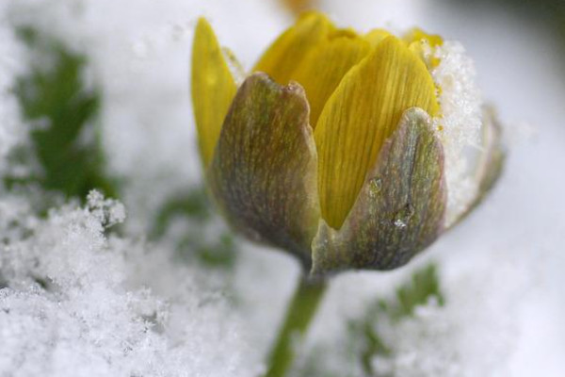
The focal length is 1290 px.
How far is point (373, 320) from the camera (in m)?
0.127
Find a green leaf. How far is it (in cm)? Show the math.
Position in the image: (61, 122)
Edges: (31, 28), (78, 196)
Span in pixels = √((78 - 31)² + (196 - 28)²) = 174 px
True span ≈ 1.6 cm
Distance = focal length · true span / span in pixels = 1290 · 1.6 / 174 = 11.9 cm
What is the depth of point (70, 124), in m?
0.116
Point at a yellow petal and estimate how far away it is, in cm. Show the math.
Position in the image: (365, 122)
Edges: (322, 214), (405, 46)
Span in pixels = √((405 - 322)² + (214 - 46)²) = 187 px
True span ≈ 1.4 cm
Distance = focal length · true span / span in pixels = 1290 · 1.4 / 187 = 9.7 cm
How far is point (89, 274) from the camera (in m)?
0.095
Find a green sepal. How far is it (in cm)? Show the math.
Position in the image: (268, 167)
Edges: (257, 73), (278, 246)
Span in pixels = √((278 - 257)² + (246 - 73)²) = 174 px
True span ≈ 1.3 cm
Distance = focal length · true span / span in pixels = 1290 · 1.3 / 174 = 9.6 cm
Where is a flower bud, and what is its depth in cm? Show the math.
Position in the image: (342, 142)
Edges: (195, 117), (497, 171)
Span in pixels = √((497 - 195)² + (171 - 117)²) = 307 px
True span ≈ 2.3 cm
Distance = focal length · true span / span in pixels = 1290 · 2.3 / 307 = 9.7 cm
